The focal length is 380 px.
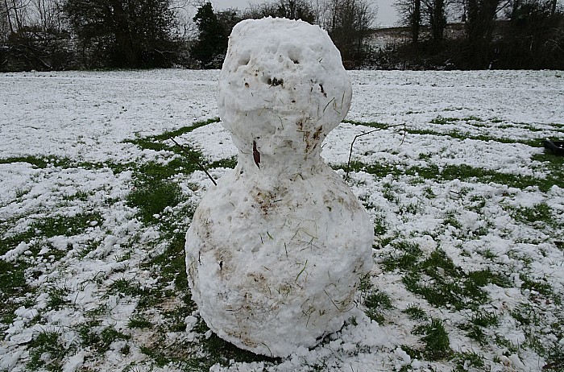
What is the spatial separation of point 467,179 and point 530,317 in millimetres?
3429

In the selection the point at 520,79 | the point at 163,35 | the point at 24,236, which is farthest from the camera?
the point at 163,35

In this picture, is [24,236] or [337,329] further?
[24,236]

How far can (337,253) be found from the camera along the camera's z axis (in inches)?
109

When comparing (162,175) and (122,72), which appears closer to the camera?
(162,175)

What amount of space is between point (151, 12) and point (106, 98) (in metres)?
16.4

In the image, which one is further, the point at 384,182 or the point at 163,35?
the point at 163,35

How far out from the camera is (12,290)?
152 inches

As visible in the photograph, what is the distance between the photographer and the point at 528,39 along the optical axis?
25.2m

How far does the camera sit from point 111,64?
2831 centimetres

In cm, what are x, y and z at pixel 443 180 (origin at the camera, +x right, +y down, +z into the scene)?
(276, -9, 644)

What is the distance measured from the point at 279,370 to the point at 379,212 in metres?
3.14

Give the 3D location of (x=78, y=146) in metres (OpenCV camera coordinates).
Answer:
(-4.44, -0.85, 8.23)

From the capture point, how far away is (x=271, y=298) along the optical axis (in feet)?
8.84

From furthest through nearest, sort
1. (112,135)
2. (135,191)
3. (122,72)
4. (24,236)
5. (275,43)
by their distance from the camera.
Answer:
(122,72)
(112,135)
(135,191)
(24,236)
(275,43)

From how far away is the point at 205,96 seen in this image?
15117 mm

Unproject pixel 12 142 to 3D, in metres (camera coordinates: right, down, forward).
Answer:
(-6.01, -0.98, 8.41)

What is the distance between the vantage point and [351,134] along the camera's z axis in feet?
30.2

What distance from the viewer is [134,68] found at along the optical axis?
27.6 meters

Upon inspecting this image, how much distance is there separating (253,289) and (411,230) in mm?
2921

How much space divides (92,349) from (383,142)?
688cm

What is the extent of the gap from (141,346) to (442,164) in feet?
19.8

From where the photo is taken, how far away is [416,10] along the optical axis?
1203 inches
